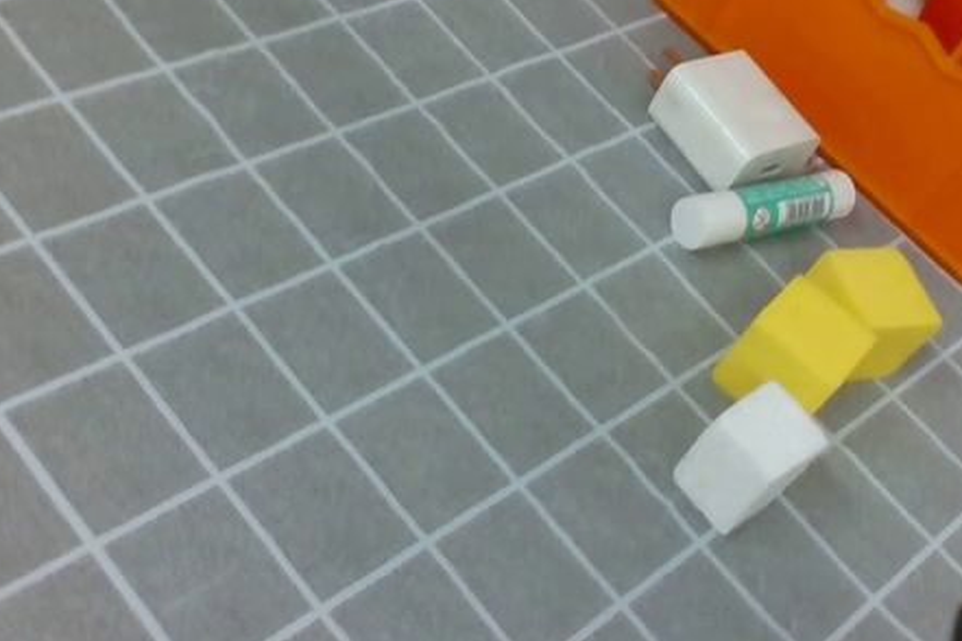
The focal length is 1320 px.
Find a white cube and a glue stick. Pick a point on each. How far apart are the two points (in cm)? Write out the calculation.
White cube: pixel (764, 443), depth ≈ 40.6 cm
Glue stick: pixel (705, 221), depth ≈ 49.2 cm
Offset across the image ≈ 7.7 cm
Depth offset = 49.2 − 40.6 = 8.6 cm
Distance = √(offset across the image² + depth offset²) = √(7.7² + 8.6²) = 11.5 cm
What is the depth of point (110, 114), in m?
0.436
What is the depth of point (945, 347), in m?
0.517
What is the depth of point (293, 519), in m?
0.373
